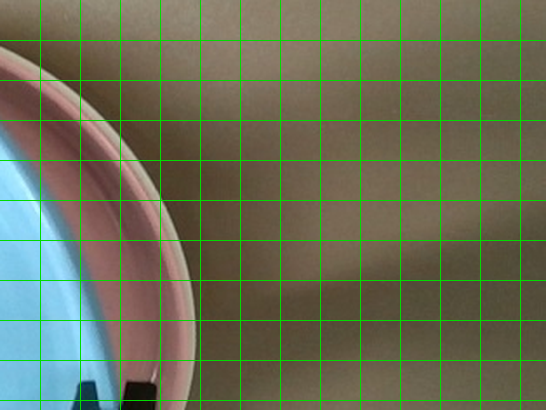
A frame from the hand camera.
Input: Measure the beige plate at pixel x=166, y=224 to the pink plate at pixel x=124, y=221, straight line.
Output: 1.4 centimeters
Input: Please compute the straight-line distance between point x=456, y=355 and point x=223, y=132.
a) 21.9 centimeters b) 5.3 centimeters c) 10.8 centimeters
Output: c)
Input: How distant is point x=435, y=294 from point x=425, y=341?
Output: 1.7 centimeters
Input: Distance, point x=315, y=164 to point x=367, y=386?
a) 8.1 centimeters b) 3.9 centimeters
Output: a)
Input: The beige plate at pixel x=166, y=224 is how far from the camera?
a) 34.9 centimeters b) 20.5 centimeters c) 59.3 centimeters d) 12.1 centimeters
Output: b)
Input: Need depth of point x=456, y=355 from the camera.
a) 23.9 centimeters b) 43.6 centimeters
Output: a)
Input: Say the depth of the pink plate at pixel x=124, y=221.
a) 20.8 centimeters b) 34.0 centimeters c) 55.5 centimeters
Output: a)
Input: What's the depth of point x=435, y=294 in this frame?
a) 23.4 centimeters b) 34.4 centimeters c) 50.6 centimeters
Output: a)
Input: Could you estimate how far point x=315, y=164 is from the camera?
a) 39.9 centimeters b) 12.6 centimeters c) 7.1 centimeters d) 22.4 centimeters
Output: d)
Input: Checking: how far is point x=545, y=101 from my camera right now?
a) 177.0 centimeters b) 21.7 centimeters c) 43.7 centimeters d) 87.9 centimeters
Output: b)
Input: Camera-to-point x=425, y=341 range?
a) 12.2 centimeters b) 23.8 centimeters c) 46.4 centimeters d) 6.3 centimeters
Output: b)
